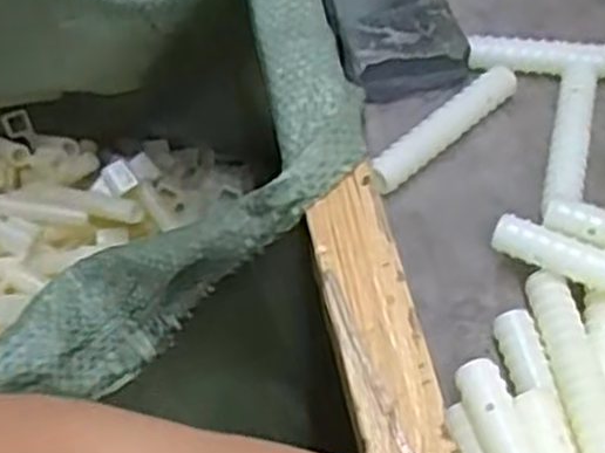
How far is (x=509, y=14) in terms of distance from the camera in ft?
1.371

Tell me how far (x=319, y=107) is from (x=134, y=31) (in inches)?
5.78

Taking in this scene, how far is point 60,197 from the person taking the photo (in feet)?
1.944

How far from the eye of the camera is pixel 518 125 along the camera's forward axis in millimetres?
378

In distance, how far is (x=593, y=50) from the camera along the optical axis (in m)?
0.383

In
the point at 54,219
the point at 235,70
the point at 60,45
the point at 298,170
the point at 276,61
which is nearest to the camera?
the point at 298,170

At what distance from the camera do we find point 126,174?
59.3cm

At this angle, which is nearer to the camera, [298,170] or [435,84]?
[298,170]

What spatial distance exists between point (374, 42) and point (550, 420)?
17.9 centimetres

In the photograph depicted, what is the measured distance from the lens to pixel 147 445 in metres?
0.189

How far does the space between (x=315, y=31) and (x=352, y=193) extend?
8.4 centimetres

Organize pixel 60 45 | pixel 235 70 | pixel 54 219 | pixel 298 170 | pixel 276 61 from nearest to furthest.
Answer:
pixel 298 170, pixel 276 61, pixel 60 45, pixel 54 219, pixel 235 70

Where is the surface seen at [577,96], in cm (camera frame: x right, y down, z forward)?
(11.4, -5.4, 37.1)

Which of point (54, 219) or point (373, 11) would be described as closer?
point (373, 11)

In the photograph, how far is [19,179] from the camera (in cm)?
63.3

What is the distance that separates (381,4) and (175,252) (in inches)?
5.53

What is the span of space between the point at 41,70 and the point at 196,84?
21.7 cm

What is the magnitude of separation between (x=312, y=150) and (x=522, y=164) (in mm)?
92

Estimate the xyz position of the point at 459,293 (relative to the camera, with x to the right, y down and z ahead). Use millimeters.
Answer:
(58, 25, 331)

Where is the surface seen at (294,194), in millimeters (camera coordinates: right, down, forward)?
(-3, -12, 327)

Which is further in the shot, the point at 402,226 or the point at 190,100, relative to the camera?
the point at 190,100

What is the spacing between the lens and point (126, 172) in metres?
0.592

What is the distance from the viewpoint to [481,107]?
1.226ft
